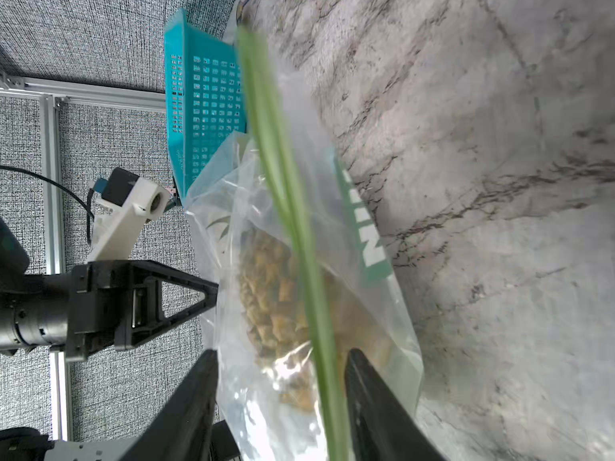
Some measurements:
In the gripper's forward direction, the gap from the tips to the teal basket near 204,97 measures 35.8 cm.
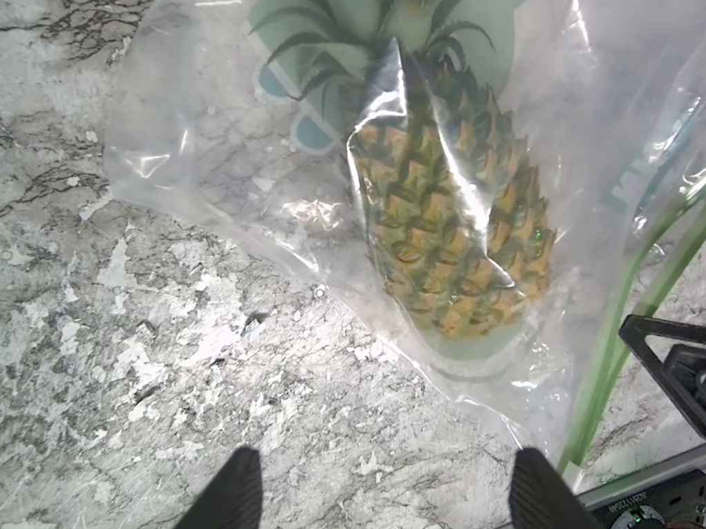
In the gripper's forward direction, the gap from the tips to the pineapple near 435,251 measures 12.6 cm.
